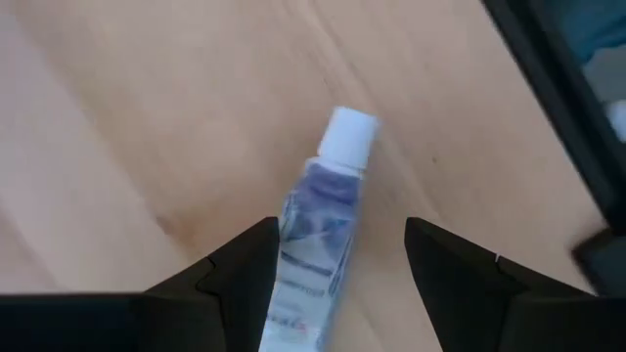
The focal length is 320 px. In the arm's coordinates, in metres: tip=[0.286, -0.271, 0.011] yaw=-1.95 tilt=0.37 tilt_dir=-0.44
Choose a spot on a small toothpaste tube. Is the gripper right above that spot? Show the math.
Small toothpaste tube: at (315, 230)
Going straight down, the gripper lands at: (344, 234)
Gap right in the image: about -0.009 m
Gap up in the image: about 0.002 m
Image right, in the arm's axes = (cos(yaw), sin(yaw)) = (cos(-1.95), sin(-1.95)) = (-0.370, -0.929)
Image up, in the arm's axes = (-sin(yaw), cos(yaw)) = (0.929, -0.370)
Move = gap right * image right + gap up * image up = -0.009 * (-0.370, -0.929) + 0.002 * (0.929, -0.370) = (0.005, 0.008) m
Goal = tip + move = (0.286, -0.271) + (0.005, 0.008) = (0.291, -0.263) m
Distance to move = sqrt(0.005^2 + 0.008^2) = 0.009 m
Lined up (within 0.02 m)? 0.009 < 0.02, so yes
